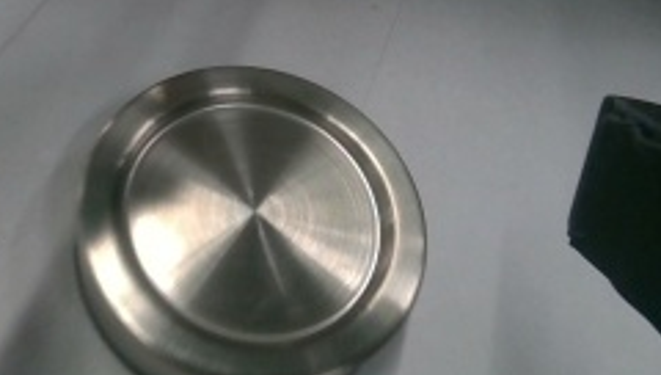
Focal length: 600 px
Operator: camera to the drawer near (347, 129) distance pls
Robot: I can't spot any drawer.
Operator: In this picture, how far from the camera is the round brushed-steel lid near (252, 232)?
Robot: 4.6in
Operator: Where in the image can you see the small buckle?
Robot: There isn't a small buckle in this view.
